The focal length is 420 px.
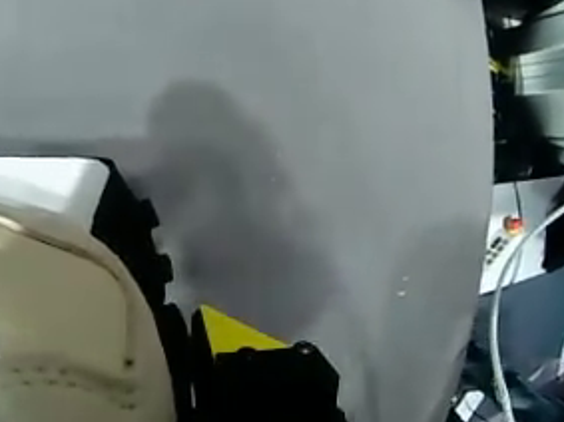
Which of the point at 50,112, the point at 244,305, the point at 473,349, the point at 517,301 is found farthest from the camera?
the point at 517,301

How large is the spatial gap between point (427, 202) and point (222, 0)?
27.5cm

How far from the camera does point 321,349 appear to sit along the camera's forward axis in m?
0.404

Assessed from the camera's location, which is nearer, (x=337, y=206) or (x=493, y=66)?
(x=337, y=206)

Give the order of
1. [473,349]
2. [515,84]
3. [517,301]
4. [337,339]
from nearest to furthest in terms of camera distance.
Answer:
[337,339] < [515,84] < [473,349] < [517,301]

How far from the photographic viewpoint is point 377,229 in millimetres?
401

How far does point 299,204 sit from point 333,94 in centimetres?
10.1

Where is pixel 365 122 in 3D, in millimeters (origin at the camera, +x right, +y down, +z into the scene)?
(79, -78, 378)

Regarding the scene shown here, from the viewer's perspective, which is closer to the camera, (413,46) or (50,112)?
(50,112)

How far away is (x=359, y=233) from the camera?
395mm

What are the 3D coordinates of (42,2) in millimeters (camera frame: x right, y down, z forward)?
(-188, -168, 270)

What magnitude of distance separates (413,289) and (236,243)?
7.96 inches

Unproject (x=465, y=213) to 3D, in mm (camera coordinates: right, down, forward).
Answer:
(205, 9, 437)

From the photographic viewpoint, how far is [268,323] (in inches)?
15.01

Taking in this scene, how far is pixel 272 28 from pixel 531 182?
0.696m

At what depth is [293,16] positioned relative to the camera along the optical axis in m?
0.340

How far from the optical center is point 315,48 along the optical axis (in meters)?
0.351

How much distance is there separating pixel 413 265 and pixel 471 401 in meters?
1.444

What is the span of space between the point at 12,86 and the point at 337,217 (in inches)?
11.93

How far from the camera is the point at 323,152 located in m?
0.369

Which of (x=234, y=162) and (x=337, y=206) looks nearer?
(x=234, y=162)

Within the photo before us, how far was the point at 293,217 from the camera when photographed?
37.0cm

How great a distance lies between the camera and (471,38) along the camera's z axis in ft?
1.336
